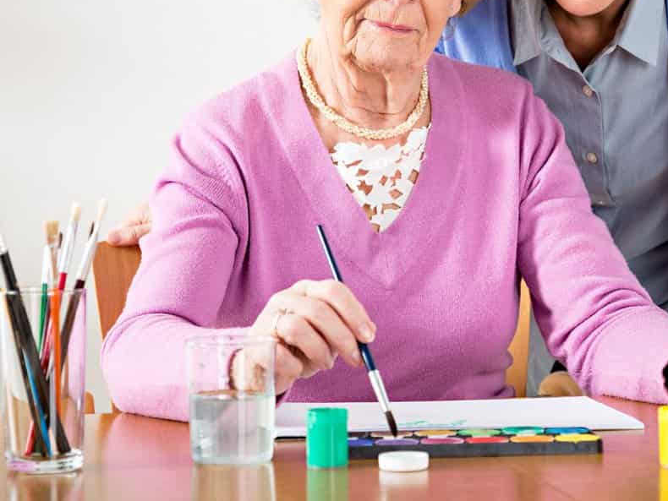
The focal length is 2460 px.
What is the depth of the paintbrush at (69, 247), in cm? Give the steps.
Opposite edges: (78, 205), (58, 288)
Real size parallel to the image plane ~ 6.4 cm
Size in pixels = sqrt((78 - 58)**2 + (288 - 205)**2) = 85 px
Distance = focal length * real size / size in pixels = 2460 * 6.4 / 85 = 185.2 cm
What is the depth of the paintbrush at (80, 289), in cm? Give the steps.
Opposite edges: (102, 208), (61, 367)
Real size parallel to the image plane ~ 12.2 cm
Size in pixels = sqrt((102 - 61)**2 + (367 - 208)**2) = 164 px
Distance = focal length * real size / size in pixels = 2460 * 12.2 / 164 = 183.0 cm
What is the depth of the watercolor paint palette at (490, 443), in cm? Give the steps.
Opposite edges: (348, 447), (600, 439)
Real size parallel to the image plane ~ 19.1 cm
Size in pixels = sqrt((600 - 348)**2 + (447 - 439)**2) = 252 px
Distance = focal length * real size / size in pixels = 2460 * 19.1 / 252 = 186.5 cm
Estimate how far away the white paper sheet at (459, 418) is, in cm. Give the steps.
Opposite edges: (275, 421), (628, 414)
Real size parallel to the image plane ~ 28.6 cm
Size in pixels = sqrt((628 - 275)**2 + (421 - 414)**2) = 353 px
Distance = focal length * real size / size in pixels = 2460 * 28.6 / 353 = 199.3 cm
